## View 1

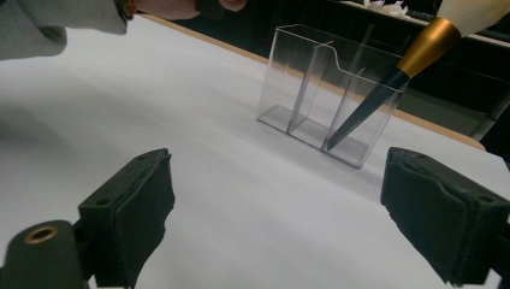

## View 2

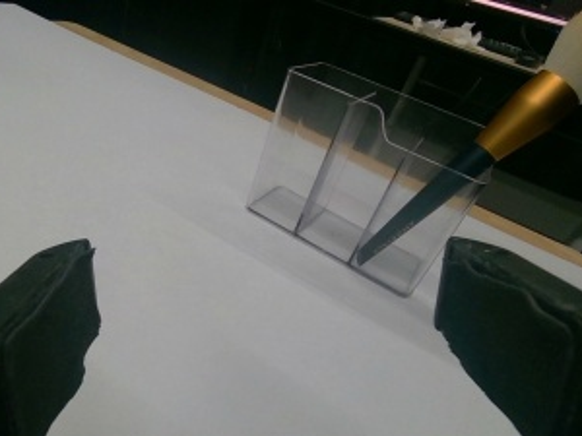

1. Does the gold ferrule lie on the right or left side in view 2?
Right
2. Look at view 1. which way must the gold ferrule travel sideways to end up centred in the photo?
Left
